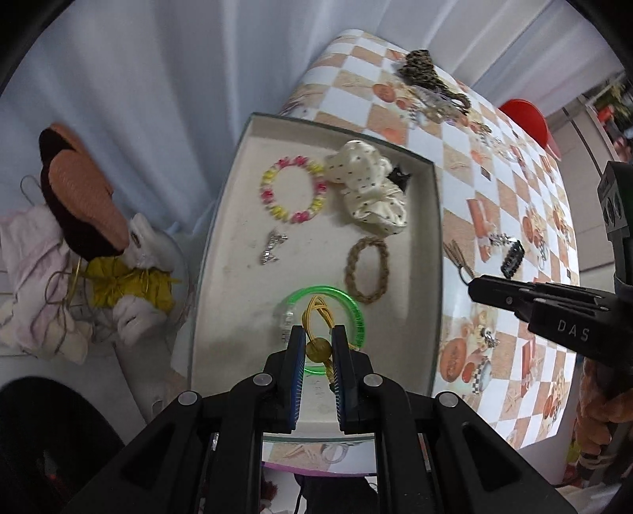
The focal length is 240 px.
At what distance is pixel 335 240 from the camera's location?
230mm

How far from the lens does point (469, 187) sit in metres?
0.301

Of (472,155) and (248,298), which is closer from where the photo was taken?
(248,298)

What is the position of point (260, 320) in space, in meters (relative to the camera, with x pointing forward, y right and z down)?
(0.203, -0.050, 0.043)

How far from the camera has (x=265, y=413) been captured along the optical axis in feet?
0.213

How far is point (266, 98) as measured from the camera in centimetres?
40.7

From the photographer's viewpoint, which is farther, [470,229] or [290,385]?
[470,229]

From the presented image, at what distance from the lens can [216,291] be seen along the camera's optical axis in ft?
0.655

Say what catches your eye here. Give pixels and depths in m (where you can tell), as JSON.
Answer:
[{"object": "grey tray", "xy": [222, 222]}, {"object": "braided band", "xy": [368, 269]}, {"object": "beaded bracelet", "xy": [293, 190]}, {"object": "green bangle", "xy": [358, 316]}, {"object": "cream scrunchie", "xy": [372, 186], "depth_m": 0.194}, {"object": "yellow hair tie", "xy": [317, 316]}]

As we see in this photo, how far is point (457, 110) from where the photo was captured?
32.1 cm

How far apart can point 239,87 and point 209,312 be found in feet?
1.454

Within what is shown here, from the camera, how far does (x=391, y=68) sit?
0.331 meters

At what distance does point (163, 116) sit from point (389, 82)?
419 mm

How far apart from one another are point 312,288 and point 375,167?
126mm

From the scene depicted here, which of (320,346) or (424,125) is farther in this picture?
(424,125)

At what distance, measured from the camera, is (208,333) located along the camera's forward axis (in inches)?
7.53

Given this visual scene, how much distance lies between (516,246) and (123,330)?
2.666ft

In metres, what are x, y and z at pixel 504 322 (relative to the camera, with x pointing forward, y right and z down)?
(0.270, 0.264, 0.074)
